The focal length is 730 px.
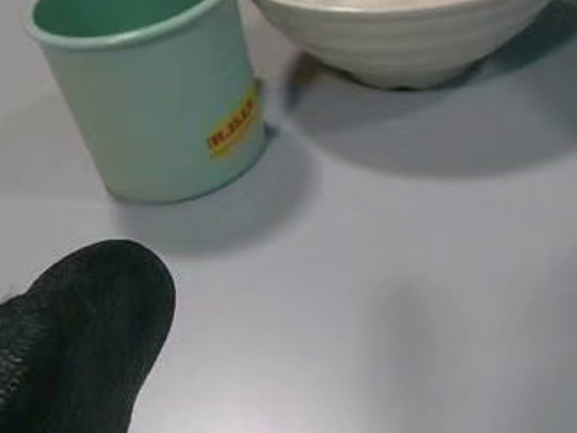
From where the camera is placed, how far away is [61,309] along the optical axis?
0.074 meters

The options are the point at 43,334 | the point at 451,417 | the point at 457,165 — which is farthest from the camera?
the point at 457,165

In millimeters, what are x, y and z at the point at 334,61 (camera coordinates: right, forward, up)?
(21, 330, 71)

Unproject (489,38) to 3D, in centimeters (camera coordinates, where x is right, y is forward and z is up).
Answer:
(8.4, 29.9, 7.5)

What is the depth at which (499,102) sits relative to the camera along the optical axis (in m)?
0.321

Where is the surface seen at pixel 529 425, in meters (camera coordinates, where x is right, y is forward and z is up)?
(0.070, 0.205, -0.061)

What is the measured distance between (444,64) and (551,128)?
0.053 metres

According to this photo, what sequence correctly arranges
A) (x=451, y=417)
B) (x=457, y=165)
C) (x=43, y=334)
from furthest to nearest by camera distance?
(x=457, y=165)
(x=451, y=417)
(x=43, y=334)

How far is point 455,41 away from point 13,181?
0.202m

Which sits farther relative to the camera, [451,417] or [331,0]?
[331,0]

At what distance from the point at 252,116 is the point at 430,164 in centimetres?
7.7

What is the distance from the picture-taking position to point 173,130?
275 millimetres

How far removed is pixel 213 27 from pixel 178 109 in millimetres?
33

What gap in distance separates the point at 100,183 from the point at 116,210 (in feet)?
0.070

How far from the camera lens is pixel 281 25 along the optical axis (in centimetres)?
32.5

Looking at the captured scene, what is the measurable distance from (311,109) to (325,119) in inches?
0.43

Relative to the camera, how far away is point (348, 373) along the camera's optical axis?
0.750 feet

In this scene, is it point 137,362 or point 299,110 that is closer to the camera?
point 137,362

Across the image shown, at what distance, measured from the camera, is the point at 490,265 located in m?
0.253

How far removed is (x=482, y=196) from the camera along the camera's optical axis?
280mm

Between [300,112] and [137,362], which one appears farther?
[300,112]

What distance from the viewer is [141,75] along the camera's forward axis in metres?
0.256

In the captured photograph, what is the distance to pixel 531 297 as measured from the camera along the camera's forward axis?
23.9 centimetres
